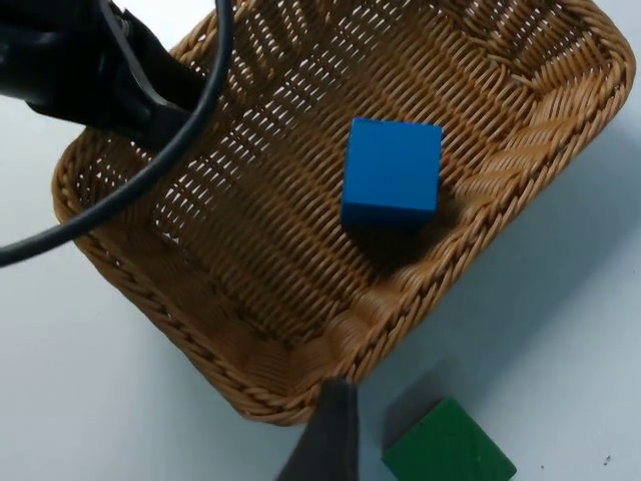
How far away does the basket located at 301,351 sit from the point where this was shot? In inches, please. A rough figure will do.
14 in
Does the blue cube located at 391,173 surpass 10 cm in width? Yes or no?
no
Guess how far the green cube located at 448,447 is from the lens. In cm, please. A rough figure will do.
31 cm
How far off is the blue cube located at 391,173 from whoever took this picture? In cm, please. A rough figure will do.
33 cm
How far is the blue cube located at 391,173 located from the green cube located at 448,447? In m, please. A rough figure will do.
0.15 m
